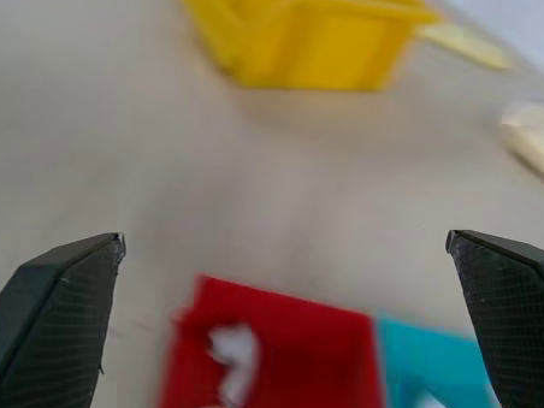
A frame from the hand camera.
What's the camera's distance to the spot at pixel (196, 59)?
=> ~36.6 cm
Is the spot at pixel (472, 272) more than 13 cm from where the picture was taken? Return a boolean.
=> False
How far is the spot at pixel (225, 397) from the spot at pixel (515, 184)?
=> ~31.1 cm
